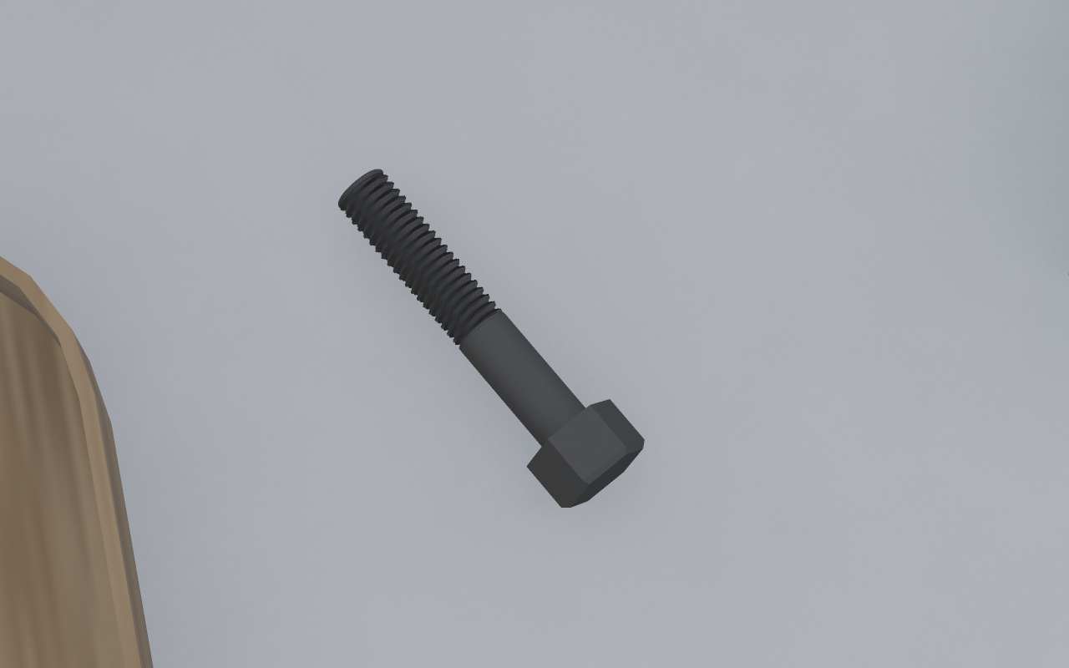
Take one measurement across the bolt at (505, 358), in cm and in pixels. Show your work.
True size ≈ 6.7 cm
Opposite edges: (355, 181), (610, 482)
Size in the image = √((610 - 355)² + (482 - 181)²) = 394 px
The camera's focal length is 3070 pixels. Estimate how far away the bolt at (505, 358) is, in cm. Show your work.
Distance = focal length × true size / size in the image = 3070 × 6.7 / 394 = 52.2 cm
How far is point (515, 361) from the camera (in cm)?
50.6
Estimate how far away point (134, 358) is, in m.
0.519
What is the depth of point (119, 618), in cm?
48.7
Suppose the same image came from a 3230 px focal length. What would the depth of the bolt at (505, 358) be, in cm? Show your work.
Distance = focal length × true size / size in the image = 3230 × 6.7 / 394 = 54.9 cm
